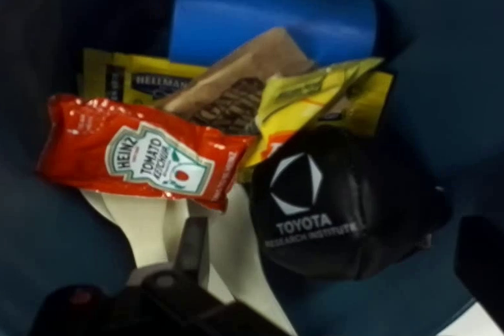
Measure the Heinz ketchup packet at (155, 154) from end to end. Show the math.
True span ≈ 5.6 cm
Opposite edges: (49, 136), (236, 168)
Apparent span = √((236 − 49)² + (168 − 136)²) = 190 px
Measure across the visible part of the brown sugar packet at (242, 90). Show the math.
True span ≈ 3.9 cm
Opposite edges: (195, 122), (302, 52)
Apparent span = √((302 − 195)² + (122 − 52)²) = 128 px
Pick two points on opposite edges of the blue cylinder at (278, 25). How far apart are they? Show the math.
True span ≈ 5.9 cm
Opposite edges: (174, 12), (375, 37)
Apparent span = √((375 − 174)² + (37 − 12)²) = 203 px
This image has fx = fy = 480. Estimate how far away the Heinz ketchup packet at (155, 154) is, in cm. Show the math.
Depth = focal length × true span ÷ apparent span = 480 × 5.6 ÷ 190 = 14.1 cm
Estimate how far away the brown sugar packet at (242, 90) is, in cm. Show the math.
Depth = focal length × true span ÷ apparent span = 480 × 3.9 ÷ 128 = 14.6 cm
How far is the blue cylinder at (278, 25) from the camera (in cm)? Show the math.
Depth = focal length × true span ÷ apparent span = 480 × 5.9 ÷ 203 = 14.0 cm
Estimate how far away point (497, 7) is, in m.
0.12
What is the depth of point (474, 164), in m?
0.16
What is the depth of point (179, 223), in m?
0.17
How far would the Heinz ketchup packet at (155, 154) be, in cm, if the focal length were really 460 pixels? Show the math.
Depth = focal length × true span ÷ apparent span = 460 × 5.6 ÷ 190 = 13.6 cm
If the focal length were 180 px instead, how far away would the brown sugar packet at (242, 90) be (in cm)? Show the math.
Depth = focal length × true span ÷ apparent span = 180 × 3.9 ÷ 128 = 5.5 cm
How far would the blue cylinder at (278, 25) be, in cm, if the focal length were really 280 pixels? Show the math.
Depth = focal length × true span ÷ apparent span = 280 × 5.9 ÷ 203 = 8.1 cm
